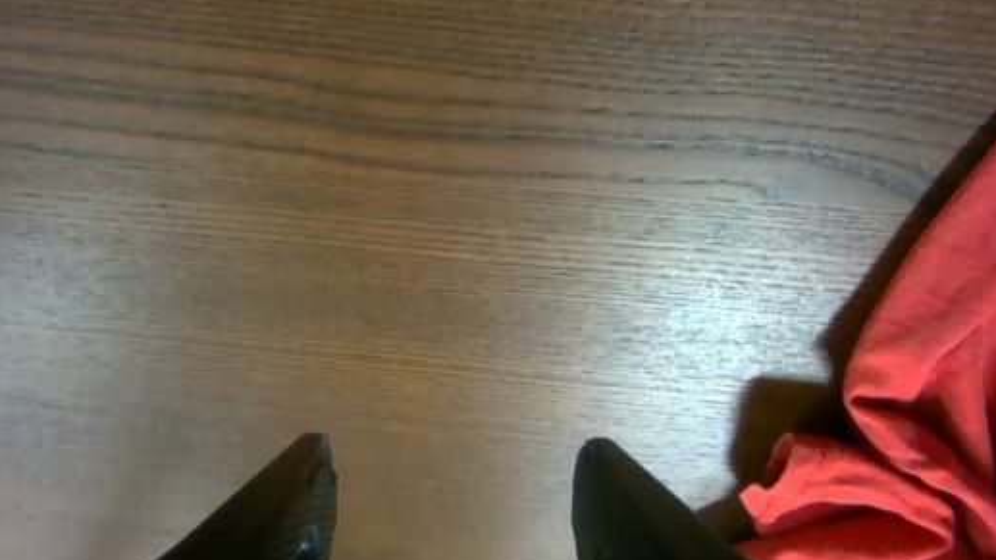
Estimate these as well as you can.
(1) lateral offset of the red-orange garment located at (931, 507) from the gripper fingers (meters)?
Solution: Estimate: 0.147 m right.
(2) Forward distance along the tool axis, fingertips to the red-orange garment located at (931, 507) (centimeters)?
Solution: Estimated 6.8 cm.
